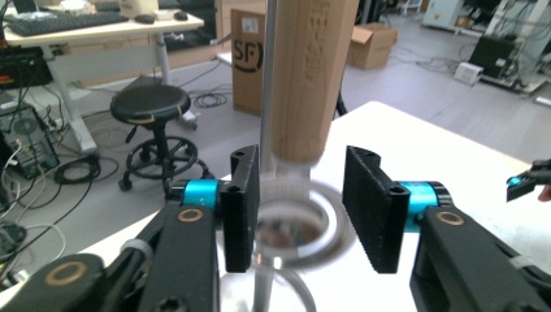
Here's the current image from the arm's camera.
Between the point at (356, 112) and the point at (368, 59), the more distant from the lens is the point at (368, 59).
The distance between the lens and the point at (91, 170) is 1.4 metres.
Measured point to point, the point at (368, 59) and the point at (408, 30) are 2.1 metres apart.
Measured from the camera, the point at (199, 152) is 1.6 metres away.
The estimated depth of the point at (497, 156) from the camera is 0.6 metres.
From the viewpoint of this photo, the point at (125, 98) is 1.2 metres away.
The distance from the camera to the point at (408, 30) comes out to 4.4 metres.
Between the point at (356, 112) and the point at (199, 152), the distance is 1.1 metres.
